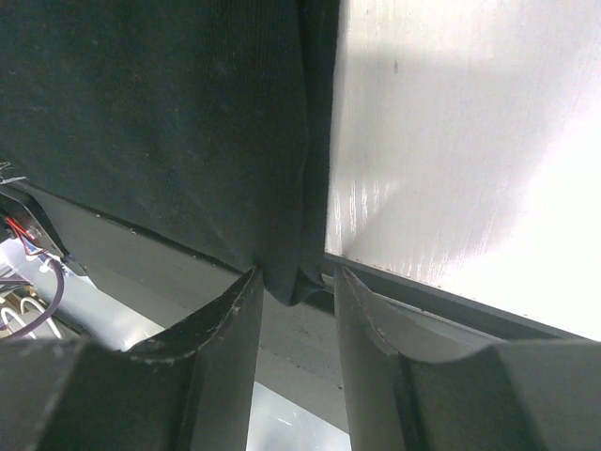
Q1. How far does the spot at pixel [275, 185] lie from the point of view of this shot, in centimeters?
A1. 12.7 cm

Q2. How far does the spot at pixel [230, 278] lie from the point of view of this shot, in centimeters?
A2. 19.8 cm

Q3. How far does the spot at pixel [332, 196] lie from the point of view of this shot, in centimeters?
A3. 12.6 cm

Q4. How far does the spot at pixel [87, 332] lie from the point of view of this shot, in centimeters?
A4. 60.9 cm

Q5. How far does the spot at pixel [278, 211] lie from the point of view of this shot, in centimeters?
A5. 13.5 cm

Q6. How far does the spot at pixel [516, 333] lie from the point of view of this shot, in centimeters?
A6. 12.1 cm

